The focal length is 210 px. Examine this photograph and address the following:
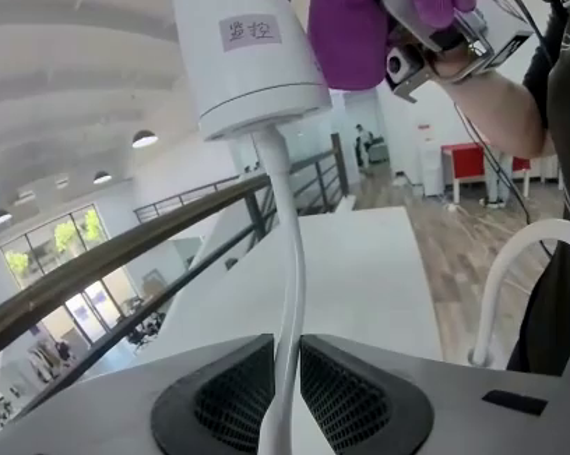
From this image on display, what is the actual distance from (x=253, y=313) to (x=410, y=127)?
4193 mm

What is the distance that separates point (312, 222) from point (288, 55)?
913 mm

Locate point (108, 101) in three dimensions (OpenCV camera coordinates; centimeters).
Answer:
(-416.6, -302.2, 369.4)

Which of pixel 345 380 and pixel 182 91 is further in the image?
pixel 182 91

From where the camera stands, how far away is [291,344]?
101mm

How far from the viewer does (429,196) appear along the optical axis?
10.788ft

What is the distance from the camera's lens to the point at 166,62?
3642 mm

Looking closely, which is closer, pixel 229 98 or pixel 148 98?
pixel 229 98

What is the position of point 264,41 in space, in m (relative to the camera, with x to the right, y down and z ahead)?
(-0.009, -0.083, 0.076)

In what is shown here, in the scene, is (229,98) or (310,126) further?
(310,126)

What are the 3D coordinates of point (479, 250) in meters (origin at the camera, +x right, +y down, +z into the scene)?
(1.913, 0.217, 1.629)

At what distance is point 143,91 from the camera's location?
414.9 cm

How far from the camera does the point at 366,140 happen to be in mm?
5105

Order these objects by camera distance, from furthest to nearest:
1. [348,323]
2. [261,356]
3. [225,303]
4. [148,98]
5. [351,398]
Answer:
1. [148,98]
2. [225,303]
3. [348,323]
4. [261,356]
5. [351,398]

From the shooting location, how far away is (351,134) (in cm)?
518.1

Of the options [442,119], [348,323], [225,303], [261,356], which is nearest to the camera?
[261,356]

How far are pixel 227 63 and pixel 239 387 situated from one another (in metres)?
0.150

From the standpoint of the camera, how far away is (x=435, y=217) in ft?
8.253

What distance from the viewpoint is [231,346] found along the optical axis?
0.282ft

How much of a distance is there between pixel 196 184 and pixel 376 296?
6.104 metres

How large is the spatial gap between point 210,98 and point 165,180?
710.2cm

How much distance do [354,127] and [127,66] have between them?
17.973 feet

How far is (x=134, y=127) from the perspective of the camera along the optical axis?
5283mm
